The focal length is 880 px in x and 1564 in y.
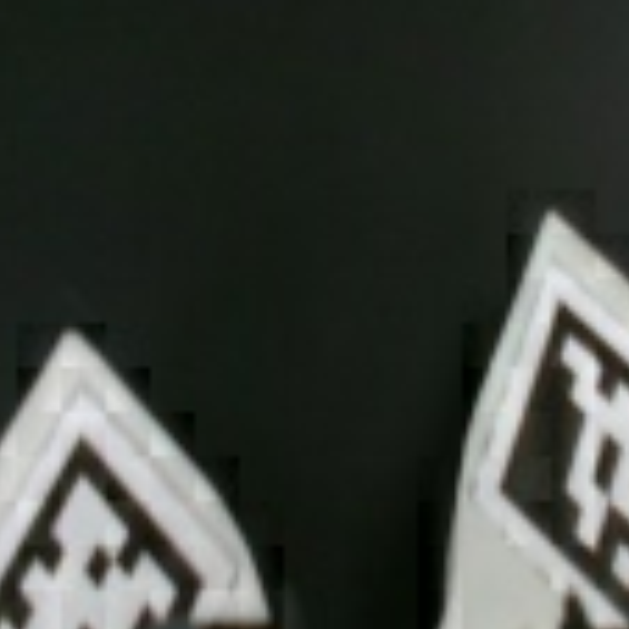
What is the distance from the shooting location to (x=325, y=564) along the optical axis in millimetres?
131

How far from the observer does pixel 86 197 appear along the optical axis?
0.480 feet

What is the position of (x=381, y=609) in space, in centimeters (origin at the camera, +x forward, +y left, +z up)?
(12.9, -1.0, -2.4)

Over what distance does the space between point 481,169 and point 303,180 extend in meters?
0.030

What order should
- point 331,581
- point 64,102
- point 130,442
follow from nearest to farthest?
point 130,442 → point 331,581 → point 64,102

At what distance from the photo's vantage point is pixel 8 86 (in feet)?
0.498

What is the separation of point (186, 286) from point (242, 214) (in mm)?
11

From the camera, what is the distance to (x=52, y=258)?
144mm

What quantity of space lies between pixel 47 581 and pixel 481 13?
8.8 centimetres

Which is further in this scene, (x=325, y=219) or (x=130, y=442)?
(x=325, y=219)

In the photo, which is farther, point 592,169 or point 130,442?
point 592,169

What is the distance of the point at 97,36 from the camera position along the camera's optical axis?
15.3cm

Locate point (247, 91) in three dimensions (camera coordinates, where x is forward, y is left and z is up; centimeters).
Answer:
(14.9, 1.1, 2.1)

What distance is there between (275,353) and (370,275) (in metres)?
0.017

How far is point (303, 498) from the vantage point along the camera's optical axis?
0.438 ft

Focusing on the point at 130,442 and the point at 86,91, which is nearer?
the point at 130,442

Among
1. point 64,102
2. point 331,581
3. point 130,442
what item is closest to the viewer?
point 130,442

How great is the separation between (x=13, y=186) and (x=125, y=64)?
0.83 inches

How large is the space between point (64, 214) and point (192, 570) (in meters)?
0.055

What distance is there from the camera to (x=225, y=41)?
152 mm

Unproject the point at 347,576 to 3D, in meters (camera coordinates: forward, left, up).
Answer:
(0.130, -0.005, -0.022)

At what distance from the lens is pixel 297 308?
14.0cm

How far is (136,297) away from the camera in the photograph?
0.142 metres
